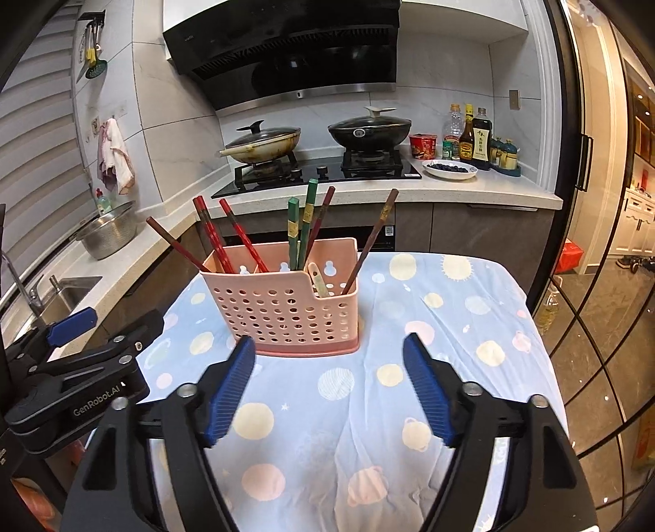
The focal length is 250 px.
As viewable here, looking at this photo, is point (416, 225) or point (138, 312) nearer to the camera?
point (138, 312)

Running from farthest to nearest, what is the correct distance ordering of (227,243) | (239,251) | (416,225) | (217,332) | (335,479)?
1. (227,243)
2. (416,225)
3. (217,332)
4. (239,251)
5. (335,479)

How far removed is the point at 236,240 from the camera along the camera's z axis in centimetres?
87.0

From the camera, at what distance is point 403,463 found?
209 mm

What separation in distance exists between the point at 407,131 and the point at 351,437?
961mm

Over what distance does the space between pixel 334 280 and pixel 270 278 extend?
104 mm

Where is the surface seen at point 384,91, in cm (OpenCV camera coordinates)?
(26.6, -88.0, 95.9)

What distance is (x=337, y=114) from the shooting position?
1062 mm

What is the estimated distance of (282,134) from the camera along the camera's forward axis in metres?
0.861

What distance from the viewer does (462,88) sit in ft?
2.866

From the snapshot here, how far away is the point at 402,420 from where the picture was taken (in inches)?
9.90

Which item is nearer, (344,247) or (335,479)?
(335,479)

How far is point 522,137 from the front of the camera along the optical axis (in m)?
0.733

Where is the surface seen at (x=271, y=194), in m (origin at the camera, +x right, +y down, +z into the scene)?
(-0.187, -0.260, 0.780)

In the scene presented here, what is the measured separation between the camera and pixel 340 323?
31.3cm

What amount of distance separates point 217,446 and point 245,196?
0.767m

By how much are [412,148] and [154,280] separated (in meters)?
1.141
